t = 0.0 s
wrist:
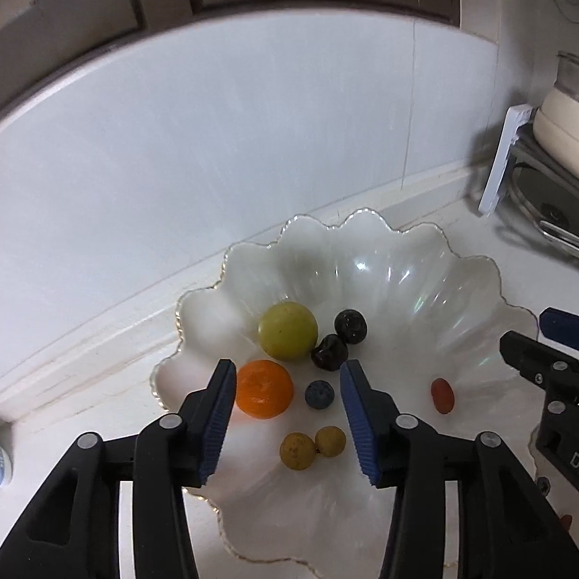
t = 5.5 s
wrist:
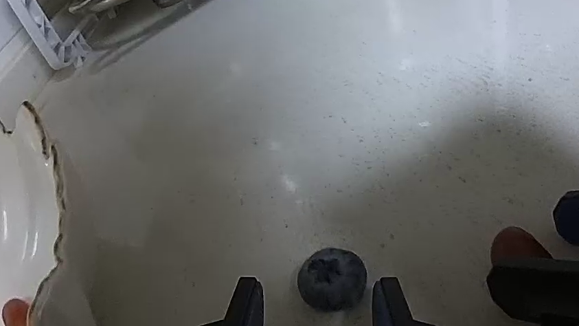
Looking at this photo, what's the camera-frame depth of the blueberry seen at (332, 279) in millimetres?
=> ~132 millimetres
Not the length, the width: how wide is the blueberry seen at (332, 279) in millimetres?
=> ~23 millimetres
